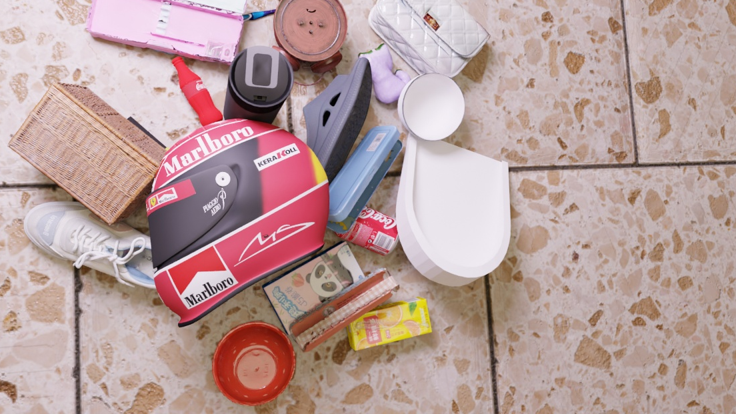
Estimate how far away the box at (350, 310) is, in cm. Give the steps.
Opposite edges: (295, 341), (392, 276)
Physical size: about 18.5 cm
Size in the image = sqrt((392 - 295)^2 + (341 - 276)^2) = 117 px
Focal length: about 610 px
Depth = focal length * physical size / size in the image = 610 * 18.5 / 117 = 96.5 cm
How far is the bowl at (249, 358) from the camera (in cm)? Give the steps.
Opposite edges: (255, 321), (255, 405)
Physical size: about 13.1 cm
Size in the image = 405 - 321 = 84 px
Depth = focal length * physical size / size in the image = 610 * 13.1 / 84 = 95.1 cm
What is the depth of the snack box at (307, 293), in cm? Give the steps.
Opposite edges: (274, 312), (358, 263)
Physical size: about 15.6 cm
Size in the image = sqrt((358 - 274)^2 + (312 - 263)^2) = 97 px
Depth = focal length * physical size / size in the image = 610 * 15.6 / 97 = 98.1 cm
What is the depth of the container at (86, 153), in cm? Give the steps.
Opposite edges: (34, 107), (147, 194)
Physical size: about 20.5 cm
Size in the image = sqrt((147 - 34)^2 + (194 - 107)^2) = 143 px
Depth = focal length * physical size / size in the image = 610 * 20.5 / 143 = 87.4 cm
